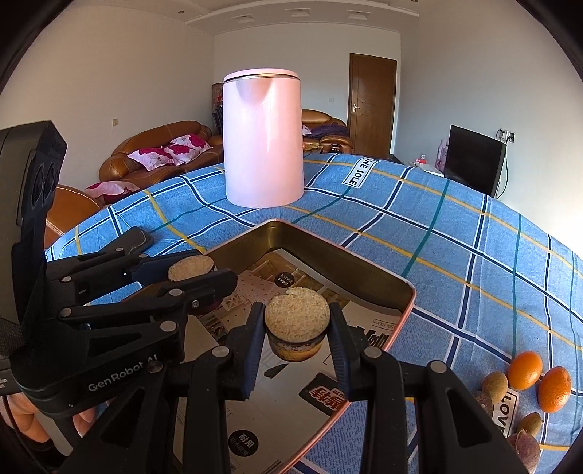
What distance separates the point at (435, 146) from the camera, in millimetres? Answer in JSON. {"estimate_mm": 2098}
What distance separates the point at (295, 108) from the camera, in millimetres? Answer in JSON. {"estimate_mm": 283}
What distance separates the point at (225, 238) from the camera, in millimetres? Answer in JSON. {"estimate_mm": 268}
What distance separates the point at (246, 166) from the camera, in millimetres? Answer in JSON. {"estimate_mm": 312}
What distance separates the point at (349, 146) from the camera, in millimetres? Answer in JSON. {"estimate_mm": 2967}
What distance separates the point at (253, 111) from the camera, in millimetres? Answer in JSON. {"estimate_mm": 260}
